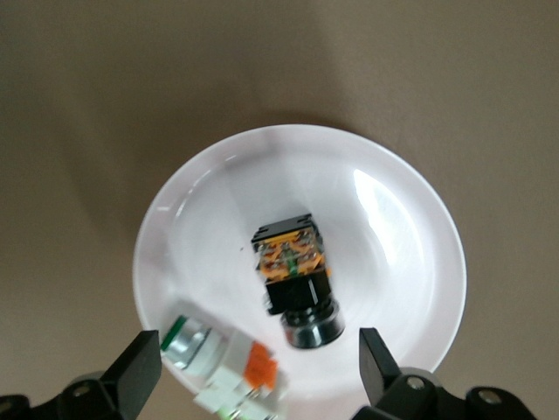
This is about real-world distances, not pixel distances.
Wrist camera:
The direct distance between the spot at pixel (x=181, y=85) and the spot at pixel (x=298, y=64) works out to 64 mm.
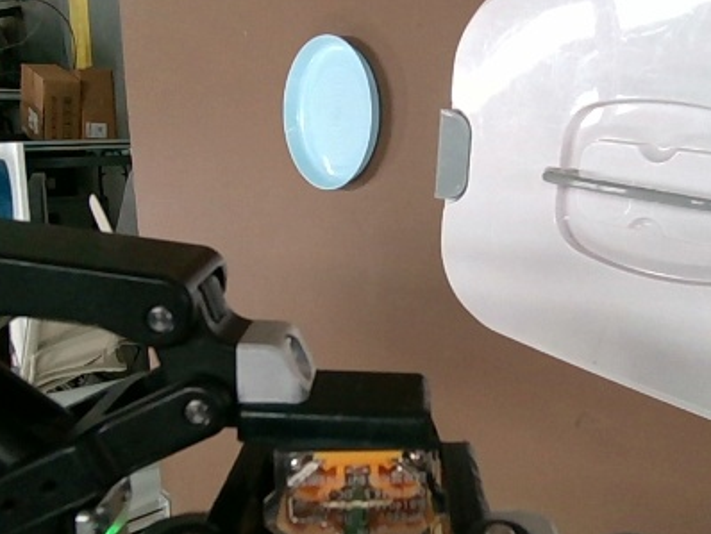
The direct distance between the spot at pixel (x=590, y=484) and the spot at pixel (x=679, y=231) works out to 333 mm.
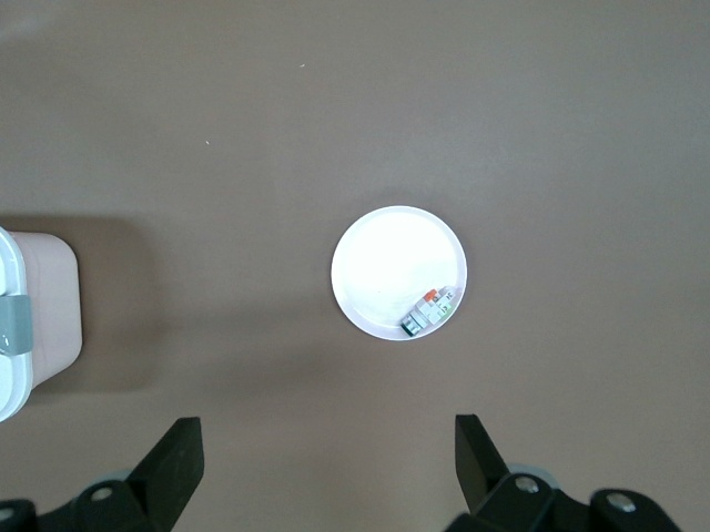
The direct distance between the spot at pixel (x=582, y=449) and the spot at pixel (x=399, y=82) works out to 584 mm.
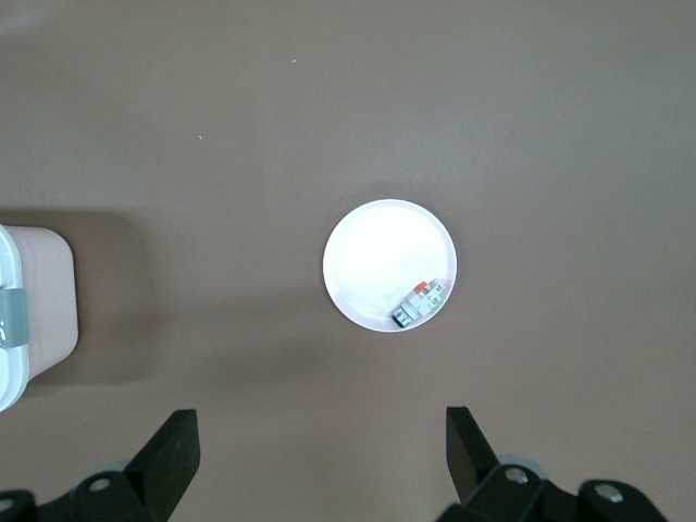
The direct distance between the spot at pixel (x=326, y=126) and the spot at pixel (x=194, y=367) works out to 397 mm.
